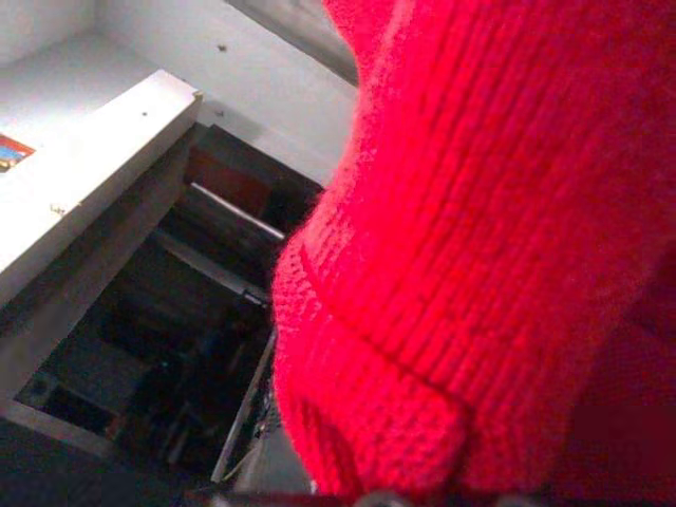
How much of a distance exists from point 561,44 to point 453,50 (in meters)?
0.018

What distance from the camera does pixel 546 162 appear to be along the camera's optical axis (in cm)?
7.8

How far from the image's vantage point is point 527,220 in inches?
3.15

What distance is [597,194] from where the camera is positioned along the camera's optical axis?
0.272 ft

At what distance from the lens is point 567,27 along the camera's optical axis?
0.074 meters

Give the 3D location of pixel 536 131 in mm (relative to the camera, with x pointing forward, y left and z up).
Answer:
(77, -35, 22)

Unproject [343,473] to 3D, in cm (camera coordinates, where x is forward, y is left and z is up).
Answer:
(9.0, -0.1, -4.6)

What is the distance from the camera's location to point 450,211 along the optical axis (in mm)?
80

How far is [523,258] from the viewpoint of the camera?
0.081 metres

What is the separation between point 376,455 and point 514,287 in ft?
0.142

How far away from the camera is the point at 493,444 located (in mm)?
84

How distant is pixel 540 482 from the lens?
90 millimetres

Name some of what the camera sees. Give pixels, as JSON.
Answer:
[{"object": "red knit", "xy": [475, 242]}]
